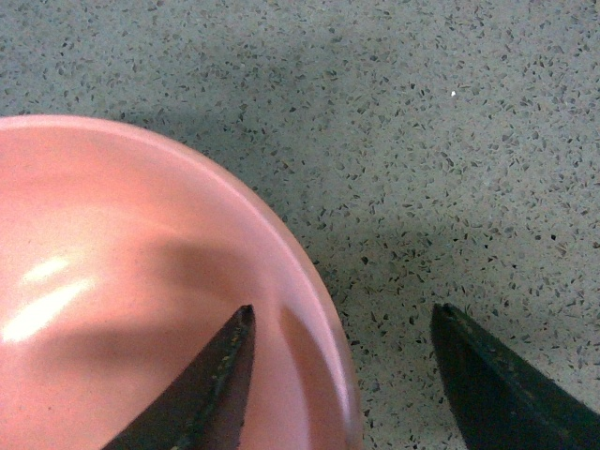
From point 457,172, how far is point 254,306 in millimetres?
90

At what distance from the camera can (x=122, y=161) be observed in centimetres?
9.1

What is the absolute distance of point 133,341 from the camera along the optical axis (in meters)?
0.122

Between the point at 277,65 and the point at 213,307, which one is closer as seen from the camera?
the point at 213,307

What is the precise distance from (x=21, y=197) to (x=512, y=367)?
0.128 metres

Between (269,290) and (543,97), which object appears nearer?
(269,290)

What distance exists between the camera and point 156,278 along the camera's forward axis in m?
0.124

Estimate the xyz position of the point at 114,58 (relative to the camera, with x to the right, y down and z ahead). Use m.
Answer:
(-0.079, -0.073, 0.157)

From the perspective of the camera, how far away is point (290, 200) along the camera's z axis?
0.139 meters

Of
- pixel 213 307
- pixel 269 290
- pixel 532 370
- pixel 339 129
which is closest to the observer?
pixel 532 370

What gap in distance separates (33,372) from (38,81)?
0.117 metres

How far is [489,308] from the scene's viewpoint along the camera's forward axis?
128mm

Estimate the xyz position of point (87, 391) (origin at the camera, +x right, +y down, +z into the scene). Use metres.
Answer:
(-0.069, 0.052, 0.120)

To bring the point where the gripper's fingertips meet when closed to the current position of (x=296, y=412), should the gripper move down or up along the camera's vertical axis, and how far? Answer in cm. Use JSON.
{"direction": "down", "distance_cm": 2.7}

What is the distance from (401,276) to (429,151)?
0.049 m

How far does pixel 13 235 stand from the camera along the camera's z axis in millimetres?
110

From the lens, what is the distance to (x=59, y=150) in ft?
0.297

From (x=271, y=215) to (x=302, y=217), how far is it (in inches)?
2.31

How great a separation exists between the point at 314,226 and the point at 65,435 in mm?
106

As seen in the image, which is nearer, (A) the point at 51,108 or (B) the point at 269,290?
(B) the point at 269,290

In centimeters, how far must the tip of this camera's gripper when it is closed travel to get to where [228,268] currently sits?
3.4

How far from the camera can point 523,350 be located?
125 mm

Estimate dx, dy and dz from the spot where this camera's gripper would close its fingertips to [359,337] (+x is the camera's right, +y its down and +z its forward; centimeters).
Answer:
(1.2, 1.4, 2.7)

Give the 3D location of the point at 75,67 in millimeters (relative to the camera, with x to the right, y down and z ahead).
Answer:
(-95, -69, 157)

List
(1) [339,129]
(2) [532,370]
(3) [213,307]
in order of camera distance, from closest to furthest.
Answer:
1. (2) [532,370]
2. (3) [213,307]
3. (1) [339,129]

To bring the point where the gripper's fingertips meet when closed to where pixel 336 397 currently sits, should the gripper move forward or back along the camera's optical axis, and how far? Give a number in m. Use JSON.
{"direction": "back", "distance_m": 0.024}

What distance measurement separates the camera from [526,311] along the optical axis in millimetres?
127
